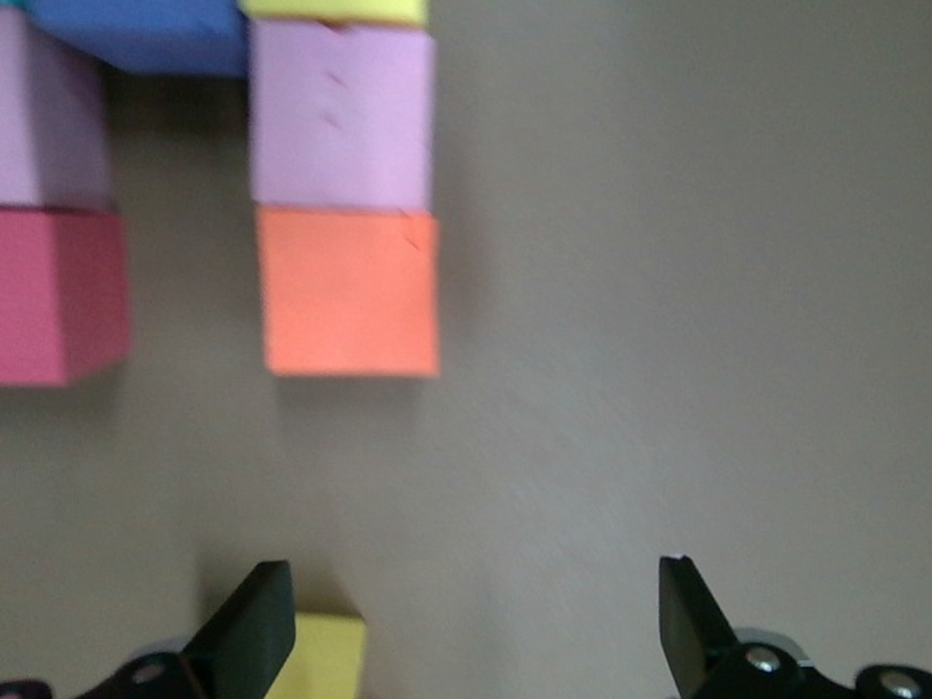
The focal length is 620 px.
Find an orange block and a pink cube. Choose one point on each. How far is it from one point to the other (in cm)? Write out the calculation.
Orange block: pixel (347, 278), depth ≈ 22.5 cm
Pink cube: pixel (341, 127), depth ≈ 21.5 cm
Difference in the image plane ≈ 5.2 cm
Depth difference = 22.5 − 21.5 = 1.0 cm
Distance = √(difference in the image plane² + depth difference²) = √(5.2² + 1.0²) = 5.3 cm
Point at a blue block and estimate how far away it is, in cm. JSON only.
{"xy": [148, 10], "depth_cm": 20.2}
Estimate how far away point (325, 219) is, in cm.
22.0
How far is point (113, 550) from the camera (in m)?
0.285
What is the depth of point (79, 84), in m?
0.237
